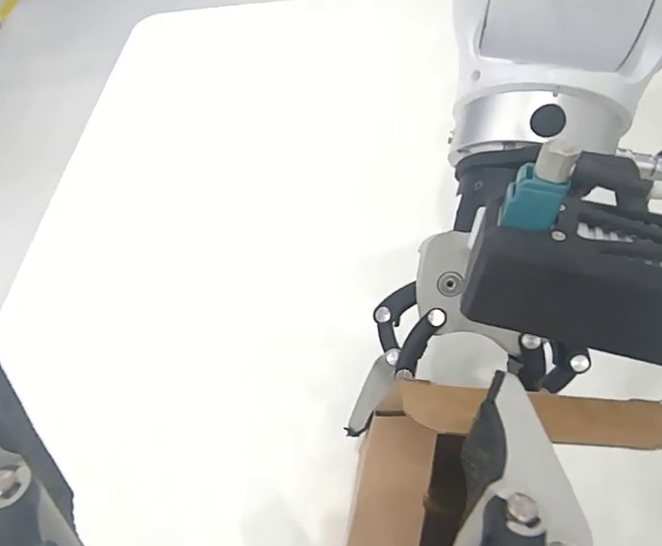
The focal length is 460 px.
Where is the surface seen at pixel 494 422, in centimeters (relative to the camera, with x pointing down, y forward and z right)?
(3.5, 10.8, 3.8)

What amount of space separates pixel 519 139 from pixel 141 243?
0.303 meters

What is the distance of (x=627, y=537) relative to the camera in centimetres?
25.5

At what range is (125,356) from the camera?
33.3 cm

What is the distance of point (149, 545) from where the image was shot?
25.3 centimetres

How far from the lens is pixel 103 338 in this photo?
1.126 ft

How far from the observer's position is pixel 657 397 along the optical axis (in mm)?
304

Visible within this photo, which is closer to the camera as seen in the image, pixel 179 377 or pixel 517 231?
pixel 517 231

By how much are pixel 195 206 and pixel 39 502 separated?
14.65 inches

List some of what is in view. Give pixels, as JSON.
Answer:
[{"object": "carton", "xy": [392, 494]}]

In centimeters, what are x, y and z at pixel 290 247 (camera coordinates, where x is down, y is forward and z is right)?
(-2.1, 38.7, -3.4)

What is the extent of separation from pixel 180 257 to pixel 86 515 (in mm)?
215

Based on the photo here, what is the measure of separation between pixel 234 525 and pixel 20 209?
4.955ft

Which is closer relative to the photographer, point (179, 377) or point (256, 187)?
point (179, 377)

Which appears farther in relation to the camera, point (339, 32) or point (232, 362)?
point (339, 32)

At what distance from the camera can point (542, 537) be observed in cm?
7.8

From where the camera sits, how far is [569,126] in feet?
0.719

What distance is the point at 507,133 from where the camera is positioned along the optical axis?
0.749 ft
